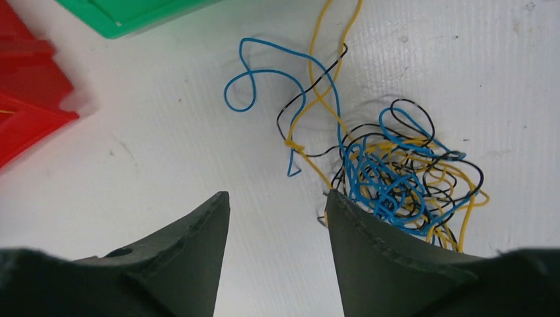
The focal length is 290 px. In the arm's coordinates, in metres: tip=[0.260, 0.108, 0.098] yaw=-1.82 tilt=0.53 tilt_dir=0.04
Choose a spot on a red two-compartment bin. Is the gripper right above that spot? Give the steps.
Red two-compartment bin: pixel (35, 86)
Going straight down, the gripper lands at: (295, 144)
Offset right in the image ≈ -0.178 m
Offset up in the image ≈ 0.048 m
Image right, in the arm's axes = (cos(yaw), sin(yaw)) = (cos(-1.82), sin(-1.82)) = (-0.247, -0.969)
Image up, in the arm's axes = (-sin(yaw), cos(yaw)) = (0.969, -0.247)
Move = offset right × image right + offset up × image up = -0.178 × (-0.247, -0.969) + 0.048 × (0.969, -0.247) = (0.090, 0.161) m
Target = tip + move = (0.260, 0.108) + (0.090, 0.161) = (0.350, 0.269) m
Distance to move = √(0.090² + 0.161²) = 0.184 m
Lined up (within 0.02 m)? 0.184 ≥ 0.02, so no
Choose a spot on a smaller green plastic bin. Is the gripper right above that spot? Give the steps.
Smaller green plastic bin: pixel (115, 16)
Going straight down, the gripper lands at: (295, 144)
Offset right in the image ≈ -0.103 m
Offset up in the image ≈ 0.089 m
Image right, in the arm's axes = (cos(yaw), sin(yaw)) = (cos(-1.82), sin(-1.82)) = (-0.247, -0.969)
Image up, in the arm's axes = (-sin(yaw), cos(yaw)) = (0.969, -0.247)
Move = offset right × image right + offset up × image up = -0.103 × (-0.247, -0.969) + 0.089 × (0.969, -0.247) = (0.112, 0.078) m
Target = tip + move = (0.260, 0.108) + (0.112, 0.078) = (0.372, 0.186) m
Distance to move = √(0.112² + 0.078²) = 0.136 m
Lined up (within 0.02 m)? 0.136 ≥ 0.02, so no
